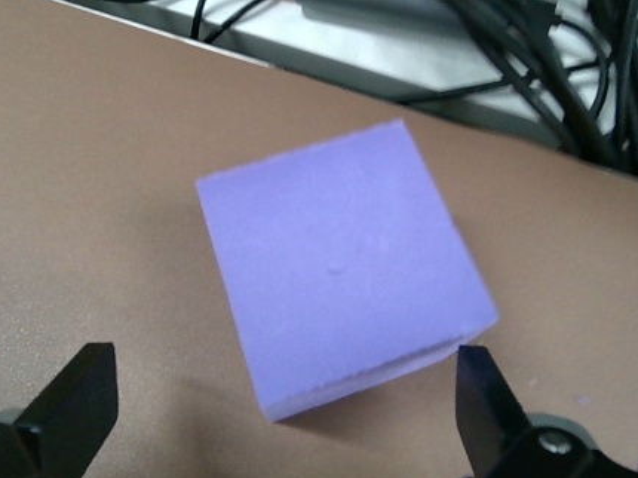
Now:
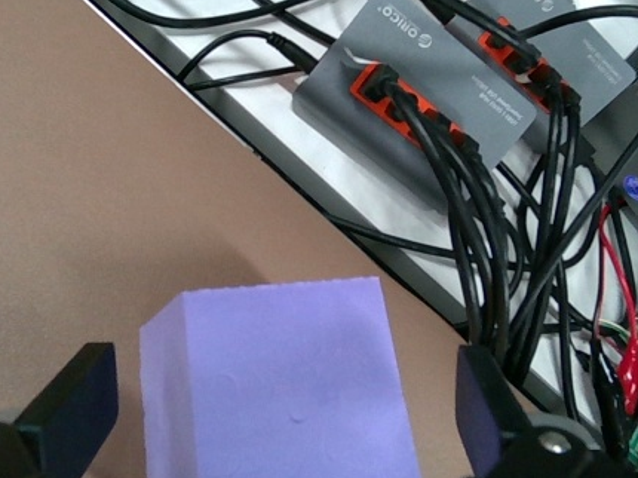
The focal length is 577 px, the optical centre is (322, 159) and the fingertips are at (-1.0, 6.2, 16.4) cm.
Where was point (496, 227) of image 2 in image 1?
[531, 25]
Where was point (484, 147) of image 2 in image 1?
out of view
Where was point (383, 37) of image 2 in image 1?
out of view
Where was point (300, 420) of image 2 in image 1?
[339, 270]
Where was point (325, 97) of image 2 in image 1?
out of view
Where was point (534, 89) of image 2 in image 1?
out of view
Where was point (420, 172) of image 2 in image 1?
[443, 12]
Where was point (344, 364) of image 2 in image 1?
[379, 209]
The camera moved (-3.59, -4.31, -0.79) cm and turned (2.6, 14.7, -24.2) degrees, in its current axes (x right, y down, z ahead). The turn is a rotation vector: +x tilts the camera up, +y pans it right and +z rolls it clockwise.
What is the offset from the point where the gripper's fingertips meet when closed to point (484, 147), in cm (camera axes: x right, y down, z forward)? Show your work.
Same point in image 1: out of view, so can't triangulate
Estimated depth ≈ 25.9 cm
Right of the camera = (x − centre x) × depth ÷ focal length = (484 − 322) × 25.9 ÷ 577 = 7.3 cm
Down from the camera = (y − centre y) × depth ÷ focal length = (147 − 159) × 25.9 ÷ 577 = -0.5 cm
Offset = (right, down, depth) − fingertips = (7.3, -0.5, 25.9) − (-1.0, 6.2, 16.4) = (8.3, -6.7, 9.5) cm
Between the fingers? no
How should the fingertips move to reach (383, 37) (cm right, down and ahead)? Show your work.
Same point in image 1: out of view, so can't triangulate
Estimated depth ≈ 25.2 cm
Right of the camera = (x − centre x) × depth ÷ focal length = (383 − 322) × 25.2 ÷ 577 = 2.7 cm
Down from the camera = (y − centre y) × depth ÷ focal length = (37 − 159) × 25.2 ÷ 577 = -5.3 cm
Offset = (right, down, depth) − fingertips = (2.7, -5.3, 25.2) − (-1.0, 6.2, 16.4) = (3.7, -11.5, 8.8) cm
Between the fingers? no
